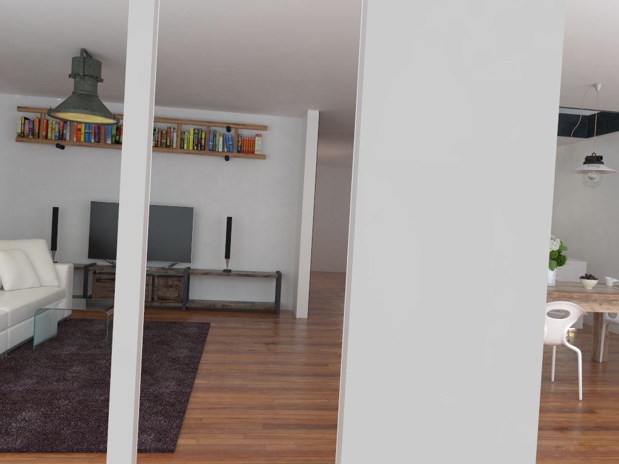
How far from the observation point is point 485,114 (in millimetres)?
2074

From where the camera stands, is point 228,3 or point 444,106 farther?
point 228,3

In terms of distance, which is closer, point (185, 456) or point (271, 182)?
point (185, 456)

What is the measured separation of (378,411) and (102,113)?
3.49 m

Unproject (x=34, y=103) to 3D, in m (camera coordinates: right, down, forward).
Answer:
(-3.36, -1.58, 6.55)

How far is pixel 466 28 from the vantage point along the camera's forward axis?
6.74 feet

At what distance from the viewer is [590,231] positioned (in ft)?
23.7

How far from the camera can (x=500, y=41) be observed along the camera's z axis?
6.81 ft

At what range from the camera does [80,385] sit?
3.49 metres

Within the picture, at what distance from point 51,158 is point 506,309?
610 centimetres

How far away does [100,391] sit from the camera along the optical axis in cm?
340

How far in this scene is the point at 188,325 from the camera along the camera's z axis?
559cm

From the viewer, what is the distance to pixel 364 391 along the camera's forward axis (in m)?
2.04

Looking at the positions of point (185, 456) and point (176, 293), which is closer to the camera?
point (185, 456)

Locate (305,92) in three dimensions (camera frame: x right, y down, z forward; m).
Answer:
(-0.04, -1.45, 5.57)

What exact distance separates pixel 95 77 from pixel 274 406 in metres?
3.10

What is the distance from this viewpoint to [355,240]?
6.64ft

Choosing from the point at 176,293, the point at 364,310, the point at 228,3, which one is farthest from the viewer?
the point at 176,293

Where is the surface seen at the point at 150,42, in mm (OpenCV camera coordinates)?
(-567, -675, 1908)

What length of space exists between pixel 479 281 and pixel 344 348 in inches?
23.2

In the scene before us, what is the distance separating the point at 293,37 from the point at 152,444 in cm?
285

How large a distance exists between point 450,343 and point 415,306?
21 centimetres

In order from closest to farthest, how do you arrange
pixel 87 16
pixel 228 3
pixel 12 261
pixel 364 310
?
pixel 364 310 → pixel 228 3 → pixel 87 16 → pixel 12 261
